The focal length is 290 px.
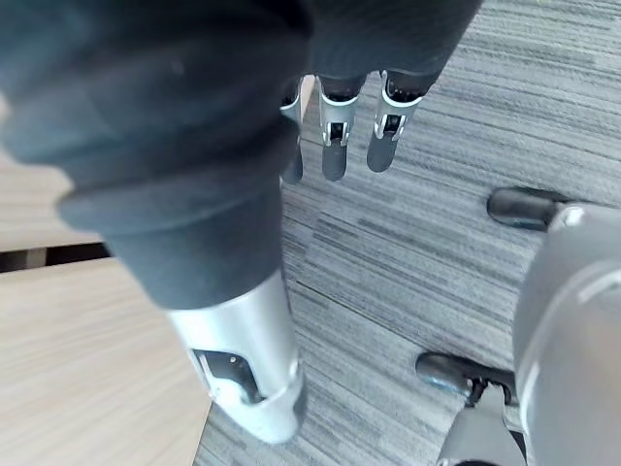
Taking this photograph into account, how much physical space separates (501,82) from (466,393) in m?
0.57

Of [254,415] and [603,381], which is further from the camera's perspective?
[603,381]

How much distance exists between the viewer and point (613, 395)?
174mm

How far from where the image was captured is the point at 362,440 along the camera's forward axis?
0.70m

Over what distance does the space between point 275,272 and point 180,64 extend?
39 mm

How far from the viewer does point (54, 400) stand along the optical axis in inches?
15.87

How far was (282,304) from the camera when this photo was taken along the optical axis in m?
0.07

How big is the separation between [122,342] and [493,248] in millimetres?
662

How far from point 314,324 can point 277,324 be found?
684 millimetres

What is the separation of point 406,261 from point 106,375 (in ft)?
1.89

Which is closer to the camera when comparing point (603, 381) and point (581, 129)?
point (603, 381)

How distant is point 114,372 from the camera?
1.584 ft

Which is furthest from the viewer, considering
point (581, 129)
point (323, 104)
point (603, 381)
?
point (581, 129)

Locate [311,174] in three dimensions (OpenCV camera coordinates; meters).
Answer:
(0.022, -0.162, 0.681)

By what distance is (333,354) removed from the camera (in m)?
0.71

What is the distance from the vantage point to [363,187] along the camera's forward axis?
633 millimetres

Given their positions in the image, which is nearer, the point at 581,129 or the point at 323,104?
the point at 323,104

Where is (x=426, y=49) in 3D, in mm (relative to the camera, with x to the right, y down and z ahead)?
(29, -46, 69)

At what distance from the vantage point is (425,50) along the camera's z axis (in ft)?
0.23

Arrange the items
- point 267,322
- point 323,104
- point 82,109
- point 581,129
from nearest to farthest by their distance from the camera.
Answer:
point 82,109, point 267,322, point 323,104, point 581,129

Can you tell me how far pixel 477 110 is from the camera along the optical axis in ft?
1.74

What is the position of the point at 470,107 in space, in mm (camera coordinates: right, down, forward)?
(305, -249, 536)

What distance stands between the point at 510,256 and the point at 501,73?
1.059ft
